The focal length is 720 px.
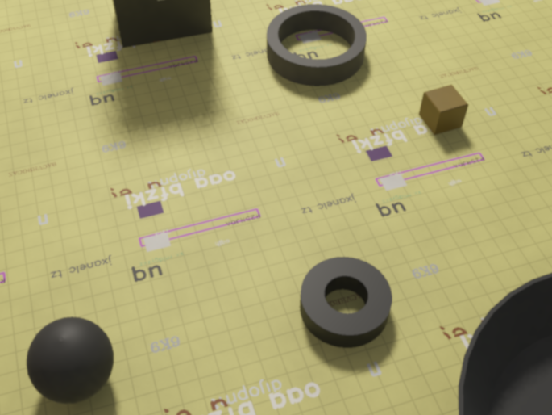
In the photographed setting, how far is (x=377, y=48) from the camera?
72.8cm

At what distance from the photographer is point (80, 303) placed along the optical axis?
0.537 m

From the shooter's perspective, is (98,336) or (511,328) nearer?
(98,336)

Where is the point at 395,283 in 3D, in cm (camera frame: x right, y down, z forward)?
(9.1, 5.8, 55.1)

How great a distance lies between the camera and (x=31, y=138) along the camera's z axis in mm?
643

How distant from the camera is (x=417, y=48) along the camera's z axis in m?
0.728

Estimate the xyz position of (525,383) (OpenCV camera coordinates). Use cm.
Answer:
(17.1, 12.1, 49.7)

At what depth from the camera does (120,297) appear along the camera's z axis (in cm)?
54.0

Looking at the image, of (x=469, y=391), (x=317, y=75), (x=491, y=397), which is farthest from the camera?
(x=317, y=75)

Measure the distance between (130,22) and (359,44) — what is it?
8.88 inches

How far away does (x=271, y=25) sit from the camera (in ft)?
2.332

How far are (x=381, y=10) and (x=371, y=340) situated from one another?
397mm

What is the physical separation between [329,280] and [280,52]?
25.7cm

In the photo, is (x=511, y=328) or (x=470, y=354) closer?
(x=470, y=354)

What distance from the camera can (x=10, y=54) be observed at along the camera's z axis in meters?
0.717

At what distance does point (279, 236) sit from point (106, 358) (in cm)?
17.5

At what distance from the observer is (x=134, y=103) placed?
673 mm

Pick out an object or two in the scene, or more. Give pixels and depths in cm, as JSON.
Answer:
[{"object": "ball", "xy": [70, 360], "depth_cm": 44.9}, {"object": "cube", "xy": [443, 109], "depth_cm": 63.0}]
